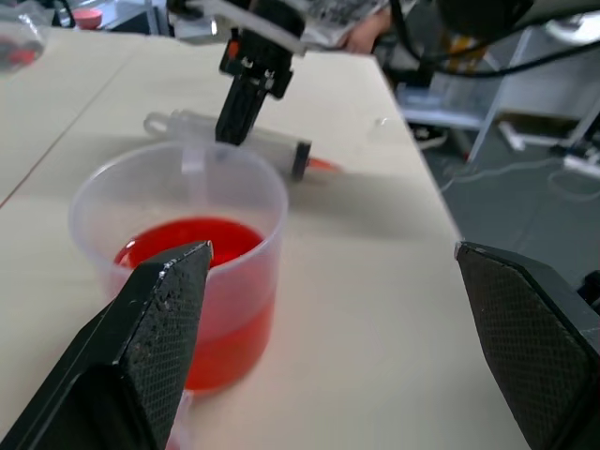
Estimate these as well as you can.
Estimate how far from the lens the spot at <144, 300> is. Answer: It's roughly 6.5 cm from the lens.
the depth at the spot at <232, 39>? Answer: The spot at <232, 39> sits about 28.3 cm away.
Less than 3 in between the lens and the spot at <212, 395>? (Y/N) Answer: N.
